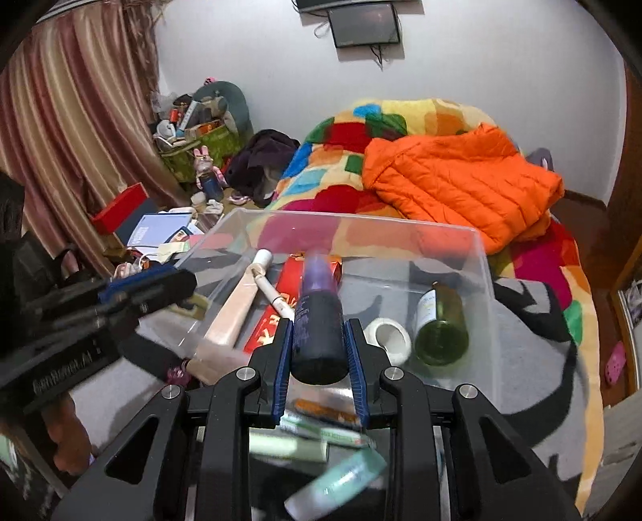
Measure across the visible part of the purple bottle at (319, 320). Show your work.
Physical span ~ 2.4 cm
Endpoints: (294, 320), (343, 320)
Span in pixels = 343 - 294 = 49 px
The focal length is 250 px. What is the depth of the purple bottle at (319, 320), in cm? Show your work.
Distance from the camera = focal length * physical span / span in pixels = 250 * 2.4 / 49 = 12.2 cm
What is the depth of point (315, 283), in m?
0.14
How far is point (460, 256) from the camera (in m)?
0.20
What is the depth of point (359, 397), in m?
0.07
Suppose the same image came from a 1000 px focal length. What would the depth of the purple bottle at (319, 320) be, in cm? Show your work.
Distance from the camera = focal length * physical span / span in pixels = 1000 * 2.4 / 49 = 49.0 cm
